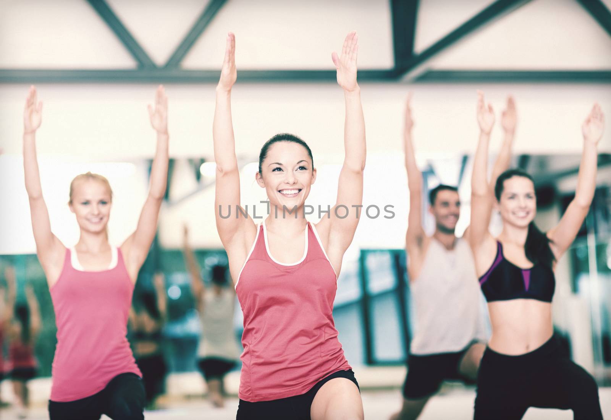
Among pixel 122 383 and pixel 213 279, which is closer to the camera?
pixel 122 383

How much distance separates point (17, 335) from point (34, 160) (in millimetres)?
1675

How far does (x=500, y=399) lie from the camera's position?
3.57 m

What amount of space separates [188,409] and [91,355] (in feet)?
4.47

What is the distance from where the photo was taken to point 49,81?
4613 mm

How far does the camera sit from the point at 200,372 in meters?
4.46

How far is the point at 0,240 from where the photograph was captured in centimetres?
448

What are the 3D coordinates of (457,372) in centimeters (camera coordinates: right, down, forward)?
(112, 120, 453)

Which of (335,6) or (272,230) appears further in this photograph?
(335,6)

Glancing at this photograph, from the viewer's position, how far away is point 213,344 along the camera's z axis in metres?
4.47

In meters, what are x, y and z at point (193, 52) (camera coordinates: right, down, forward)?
(-0.88, -1.23, 4.81)

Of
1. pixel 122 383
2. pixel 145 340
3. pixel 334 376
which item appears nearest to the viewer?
pixel 334 376

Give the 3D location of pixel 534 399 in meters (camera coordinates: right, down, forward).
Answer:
(1.32, 1.09, 3.55)

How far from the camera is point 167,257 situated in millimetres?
4531

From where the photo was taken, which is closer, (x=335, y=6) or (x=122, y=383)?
(x=122, y=383)

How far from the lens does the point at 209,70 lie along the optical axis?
4672 millimetres

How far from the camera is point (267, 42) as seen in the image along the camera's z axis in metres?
4.84

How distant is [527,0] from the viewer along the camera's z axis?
361 centimetres

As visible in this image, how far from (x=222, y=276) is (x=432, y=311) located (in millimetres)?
1578

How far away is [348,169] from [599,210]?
3.01 metres

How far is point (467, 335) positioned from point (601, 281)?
126cm

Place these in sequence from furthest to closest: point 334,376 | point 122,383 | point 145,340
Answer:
point 145,340 → point 122,383 → point 334,376

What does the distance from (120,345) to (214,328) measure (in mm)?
1164
